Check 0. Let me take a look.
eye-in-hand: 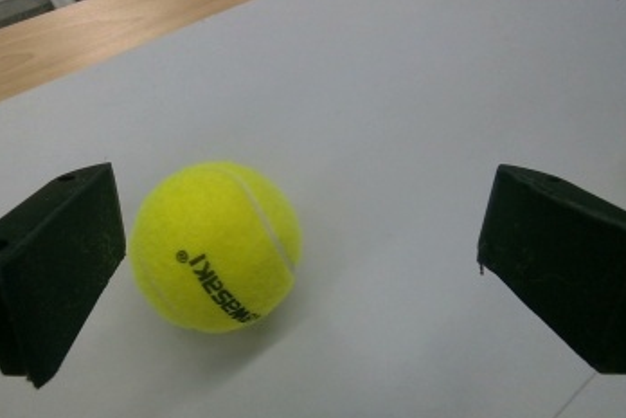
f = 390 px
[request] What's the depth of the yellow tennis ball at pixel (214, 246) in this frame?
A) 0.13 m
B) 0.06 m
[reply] A) 0.13 m
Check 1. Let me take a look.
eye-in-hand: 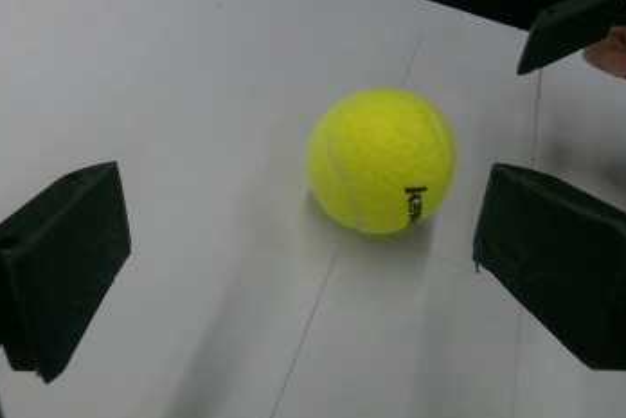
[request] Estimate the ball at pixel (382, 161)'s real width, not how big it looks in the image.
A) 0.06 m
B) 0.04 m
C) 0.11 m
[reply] A) 0.06 m
